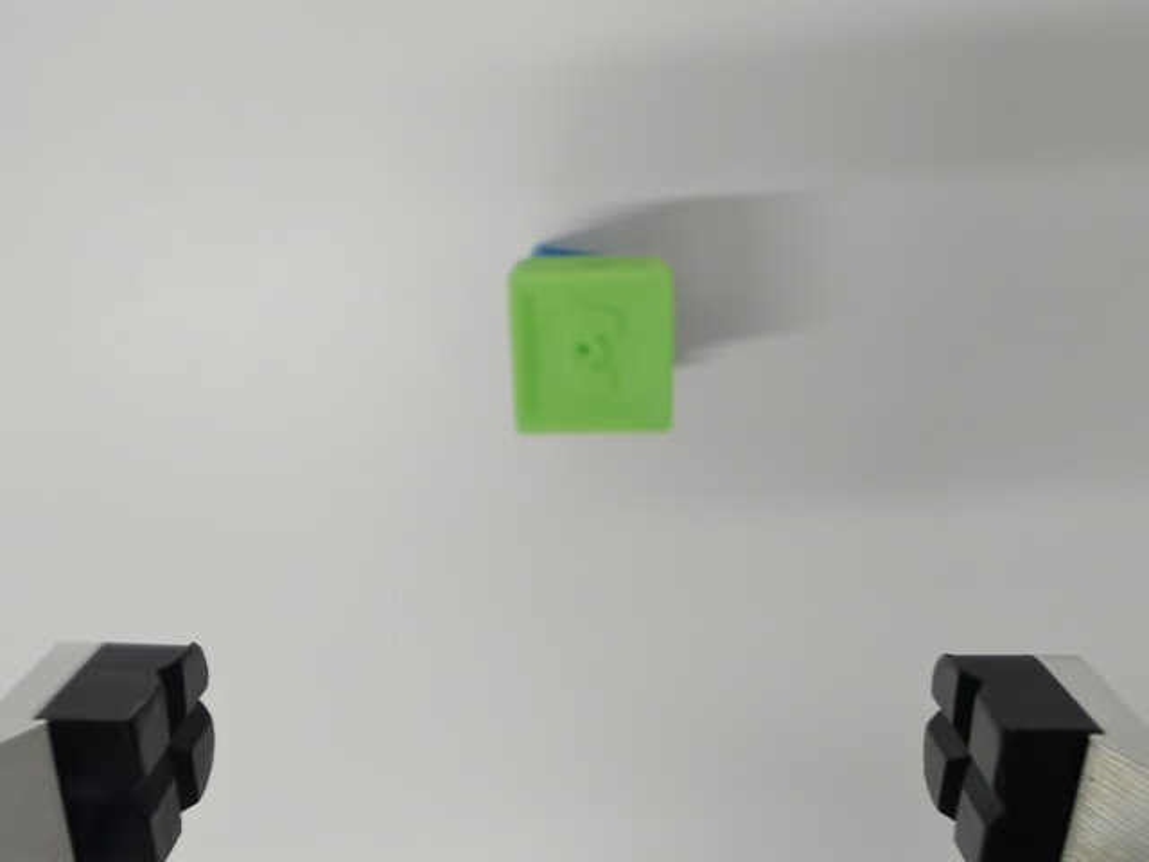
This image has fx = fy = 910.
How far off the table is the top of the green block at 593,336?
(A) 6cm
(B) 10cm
(B) 10cm
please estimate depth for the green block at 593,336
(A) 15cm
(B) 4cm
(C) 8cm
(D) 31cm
(D) 31cm
